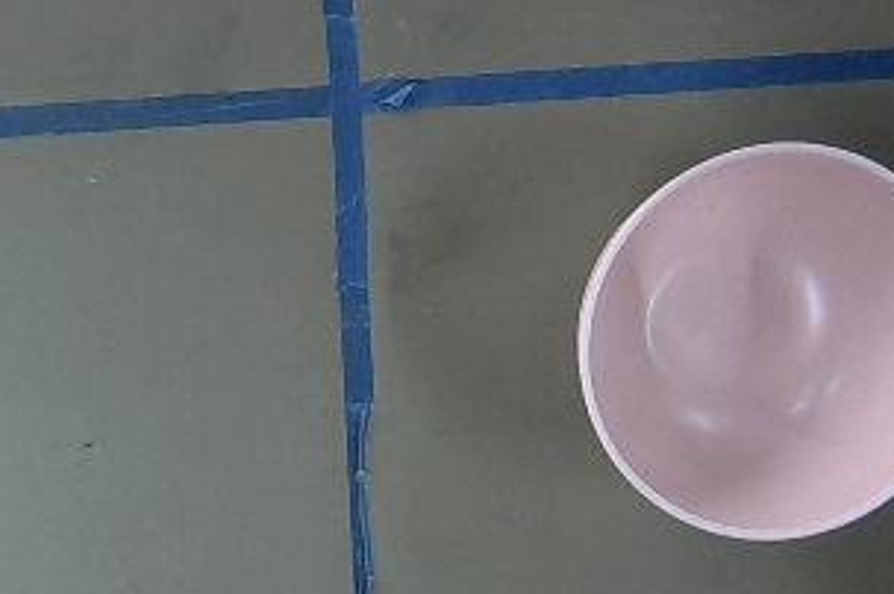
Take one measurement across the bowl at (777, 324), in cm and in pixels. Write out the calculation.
Actual span ~ 11.9 cm
Edges: (777, 142), (777, 539)
Span in pixels = 539 - 142 = 397 px
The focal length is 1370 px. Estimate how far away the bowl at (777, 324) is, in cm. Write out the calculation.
Depth = focal length * actual span / span in pixels = 1370 * 11.9 / 397 = 41.1 cm
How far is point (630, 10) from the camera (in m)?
0.442
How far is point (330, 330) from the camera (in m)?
0.455
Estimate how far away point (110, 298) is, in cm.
45.1
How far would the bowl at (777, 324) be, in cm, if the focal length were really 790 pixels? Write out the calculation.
Depth = focal length * actual span / span in pixels = 790 * 11.9 / 397 = 23.7 cm
